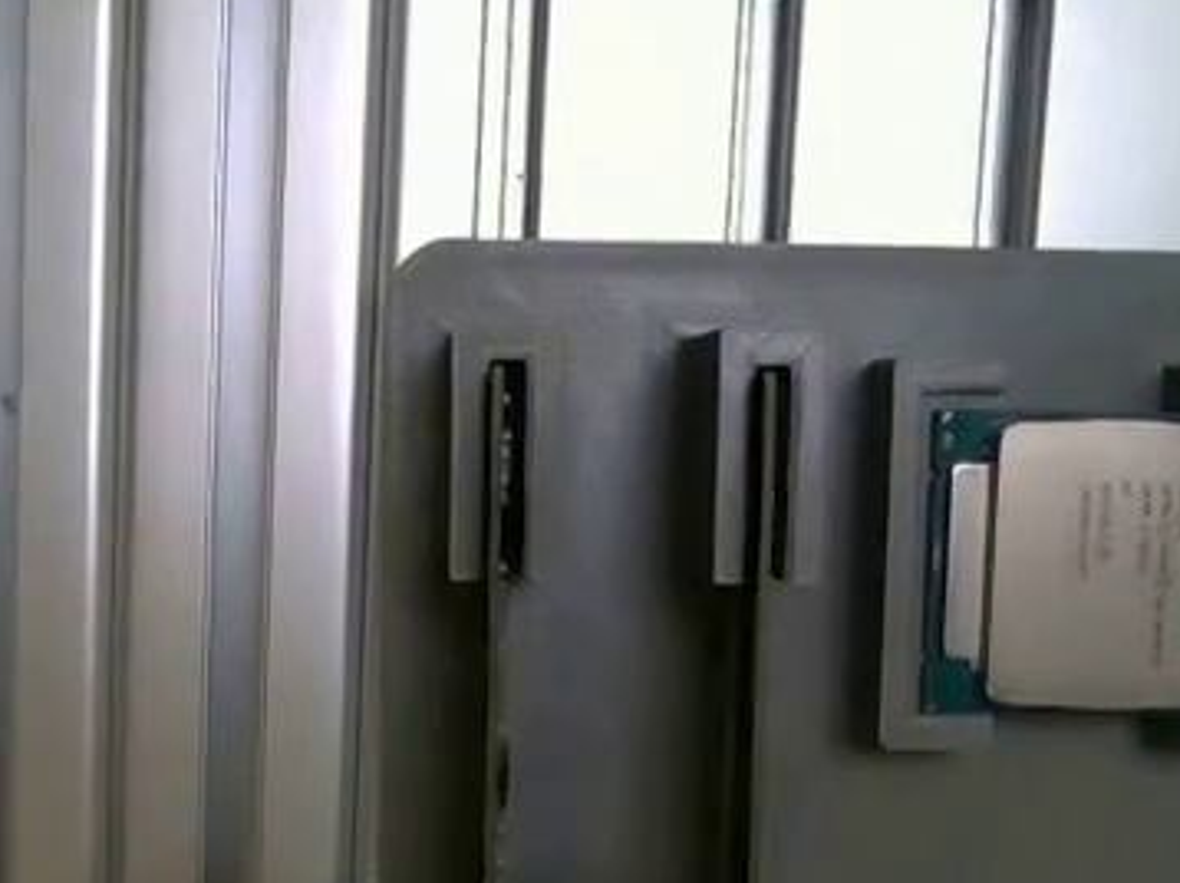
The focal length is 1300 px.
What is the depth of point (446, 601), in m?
0.20
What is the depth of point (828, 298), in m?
0.20
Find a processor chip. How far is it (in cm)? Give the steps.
Location: (1119, 518)
Endpoints: (1110, 711), (1126, 424)
Size in the image = √((1126 - 1110)² + (711 - 424)²) = 287 px
Actual size ≈ 4.2 cm
Depth = focal length × actual size / size in the image = 1300 × 4.2 / 287 = 19.0 cm
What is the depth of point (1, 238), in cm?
20.3
